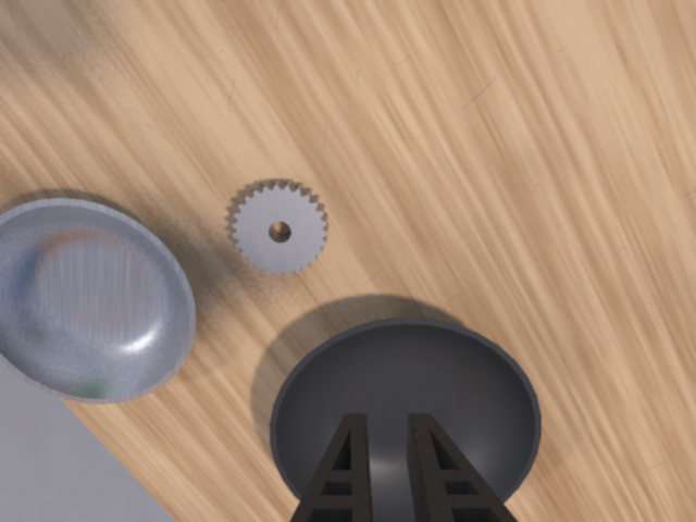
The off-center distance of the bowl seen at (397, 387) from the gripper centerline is 1.7 cm right.
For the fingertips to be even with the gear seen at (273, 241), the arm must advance 12.7 cm.
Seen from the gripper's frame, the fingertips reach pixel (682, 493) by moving 17.9 cm right, 15.4 cm down and 13.4 cm forward.
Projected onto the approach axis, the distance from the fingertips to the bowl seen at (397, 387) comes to 13.4 cm.
